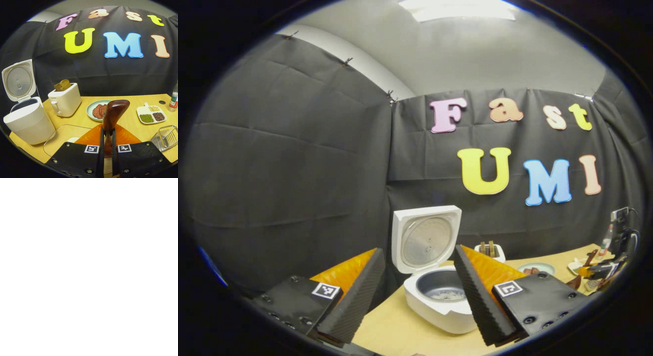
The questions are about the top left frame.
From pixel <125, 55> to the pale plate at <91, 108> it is 55.5 centimetres.
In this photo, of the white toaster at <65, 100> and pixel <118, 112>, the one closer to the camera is pixel <118, 112>.
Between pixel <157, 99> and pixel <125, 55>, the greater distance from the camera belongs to pixel <125, 55>.
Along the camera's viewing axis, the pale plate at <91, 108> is 48.9 centimetres out.
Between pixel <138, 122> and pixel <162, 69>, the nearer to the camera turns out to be pixel <138, 122>.
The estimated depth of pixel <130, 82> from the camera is 63.2 centimetres.
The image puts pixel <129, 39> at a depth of 50.7 centimetres.
